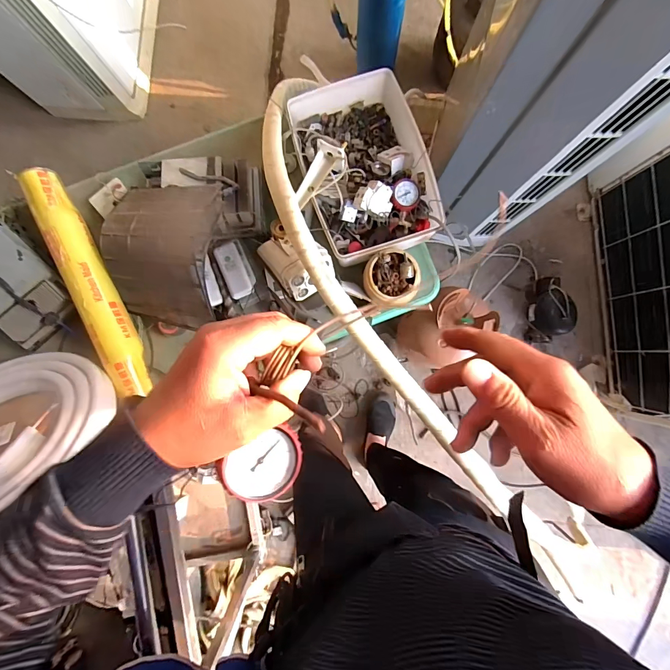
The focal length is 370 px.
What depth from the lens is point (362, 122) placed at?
90.8cm

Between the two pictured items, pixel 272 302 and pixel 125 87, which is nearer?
pixel 272 302

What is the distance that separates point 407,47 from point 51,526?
1960mm

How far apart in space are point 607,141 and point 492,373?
748 millimetres

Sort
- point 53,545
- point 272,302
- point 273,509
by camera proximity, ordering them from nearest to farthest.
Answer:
point 53,545, point 272,302, point 273,509

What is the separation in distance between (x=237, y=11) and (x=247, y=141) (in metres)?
1.024

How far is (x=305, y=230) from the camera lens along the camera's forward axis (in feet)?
2.194

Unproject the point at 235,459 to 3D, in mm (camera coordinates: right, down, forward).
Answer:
(-76, 94, 277)

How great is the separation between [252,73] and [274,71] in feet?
0.300

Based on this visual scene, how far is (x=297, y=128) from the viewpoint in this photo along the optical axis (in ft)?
2.812

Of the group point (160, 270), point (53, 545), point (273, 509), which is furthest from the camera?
point (273, 509)

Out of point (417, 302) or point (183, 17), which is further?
point (183, 17)

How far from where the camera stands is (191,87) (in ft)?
4.792

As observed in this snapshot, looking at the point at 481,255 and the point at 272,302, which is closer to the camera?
the point at 272,302

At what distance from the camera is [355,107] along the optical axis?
885 mm

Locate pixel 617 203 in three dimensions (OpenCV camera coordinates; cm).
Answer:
(96.6, -44.9, 124.8)

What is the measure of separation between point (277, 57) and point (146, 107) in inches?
22.43

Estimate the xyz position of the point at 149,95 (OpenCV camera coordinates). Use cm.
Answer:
(-74.7, -96.4, 147.2)

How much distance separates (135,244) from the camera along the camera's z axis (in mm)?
777

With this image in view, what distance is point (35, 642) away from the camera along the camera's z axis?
0.775 ft

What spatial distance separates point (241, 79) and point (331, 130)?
33.91 inches

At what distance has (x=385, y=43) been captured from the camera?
4.019ft

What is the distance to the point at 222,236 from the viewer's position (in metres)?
0.844
